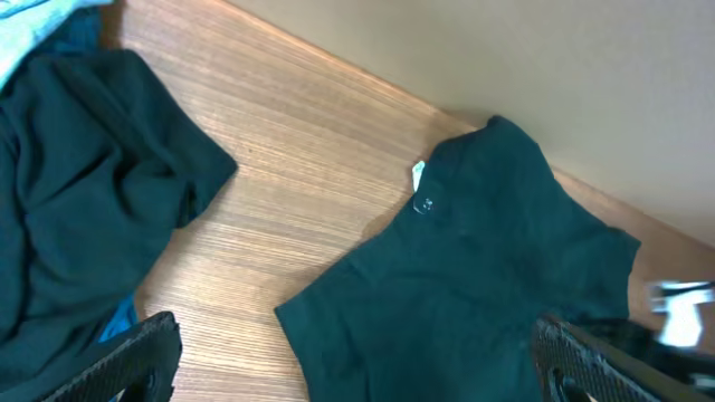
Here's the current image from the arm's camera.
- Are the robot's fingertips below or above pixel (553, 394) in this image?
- above
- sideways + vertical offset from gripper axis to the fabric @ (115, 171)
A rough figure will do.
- left: 19 centimeters, down: 3 centimeters
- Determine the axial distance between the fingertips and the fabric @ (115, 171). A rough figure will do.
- 19 centimeters
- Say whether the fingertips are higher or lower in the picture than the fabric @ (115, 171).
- lower
